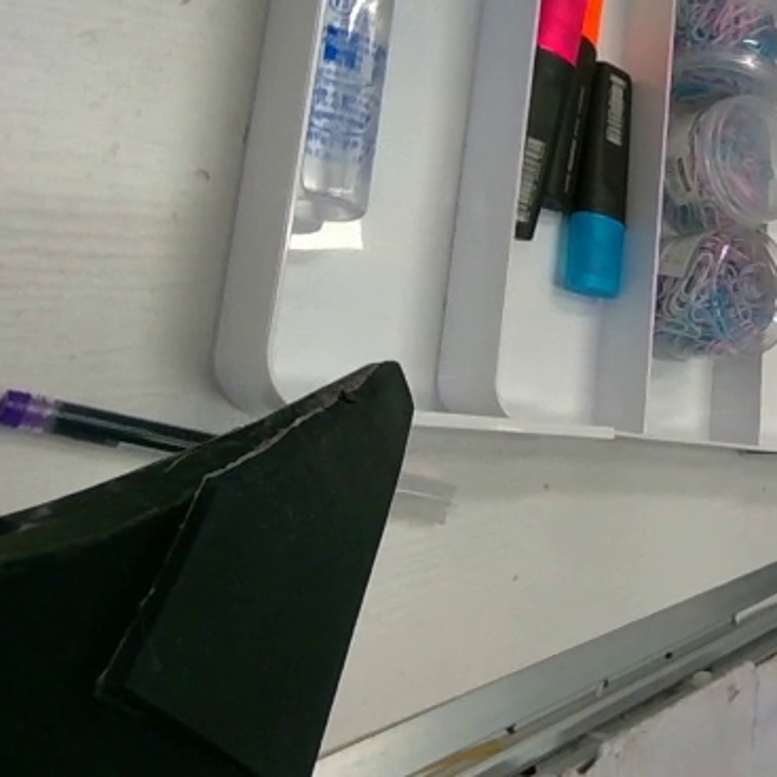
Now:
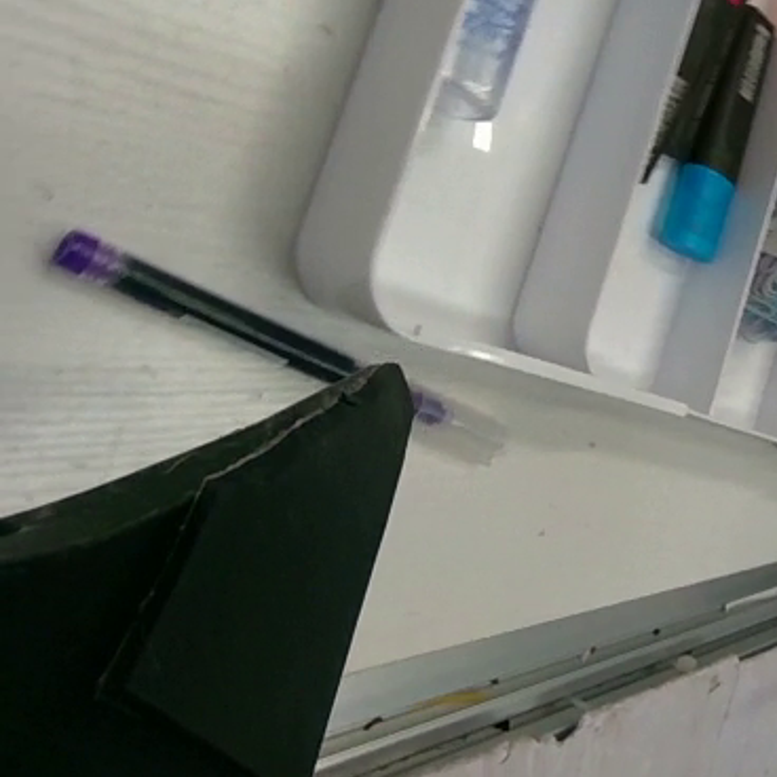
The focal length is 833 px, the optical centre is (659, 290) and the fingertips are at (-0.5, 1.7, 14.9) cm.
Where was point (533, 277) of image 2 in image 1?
[446, 344]
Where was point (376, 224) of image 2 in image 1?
[266, 329]
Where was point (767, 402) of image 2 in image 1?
[716, 413]
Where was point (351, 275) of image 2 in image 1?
[261, 378]
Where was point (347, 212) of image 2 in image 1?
[245, 323]
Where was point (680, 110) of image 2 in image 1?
[547, 168]
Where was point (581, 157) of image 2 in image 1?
[465, 229]
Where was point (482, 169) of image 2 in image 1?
[375, 261]
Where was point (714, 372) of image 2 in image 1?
[641, 393]
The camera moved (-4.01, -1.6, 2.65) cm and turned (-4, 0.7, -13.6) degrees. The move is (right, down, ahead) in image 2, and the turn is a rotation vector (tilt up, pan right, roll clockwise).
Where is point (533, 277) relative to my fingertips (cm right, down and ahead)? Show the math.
Match in image 1: (446, 344)
Lens distortion: small
Corrected for the turn = (446, 344) rotated by (4, -0.7, 13.6) degrees = (435, 233)
Parallax in x = 435 - 533 = -98 px
Pixels from centre = 435 - 659 = -224 px
Depth = (focal length * move right - pixels from centre * move ahead) / parallax = (833 * (-4.01) - (-224) * 2.65) / (-98) = (-3340.33 - (-593.6)) / (-98) = -2746.73 / (-98) = 28.0 cm
Right of the camera = (x - centre x) * depth / focal length = (533 - 659) * 28.0 / 833 = -4.2 cm
Down from the camera = (y - centre y) * depth / focal length = (277 - 290) * 28.0 / 833 = -0.4 cm
Offset = (right, down, depth) - fingertips = (-4.2, -0.4, 28.0) - (-0.5, 1.7, 14.9) = (-3.7, -2.1, 13.1) cm
If I closed now, would that point be between the fingertips? no
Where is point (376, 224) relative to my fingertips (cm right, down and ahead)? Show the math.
Match in image 1: (266, 329)
Lens distortion: small
Corrected for the turn = (266, 329) rotated by (4, -0.7, 13.6) degrees = (261, 176)
Parallax in x = 261 - 376 = -115 px
Pixels from centre = 261 - 659 = -398 px
Depth = (focal length * move right - pixels from centre * move ahead) / parallax = (833 * (-4.01) - (-398) * 2.65) / (-115) = (-3340.33 - (-1054.7)) / (-115) = -2285.63 / (-115) = 19.9 cm
Right of the camera = (x - centre x) * depth / focal length = (376 - 659) * 19.9 / 833 = -6.8 cm
Down from the camera = (y - centre y) * depth / focal length = (224 - 290) * 19.9 / 833 = -1.6 cm
Offset = (right, down, depth) - fingertips = (-6.8, -1.6, 19.9) - (-0.5, 1.7, 14.9) = (-6.3, -3.3, 5.0) cm
If I closed now, would that point be between the fingertips? no
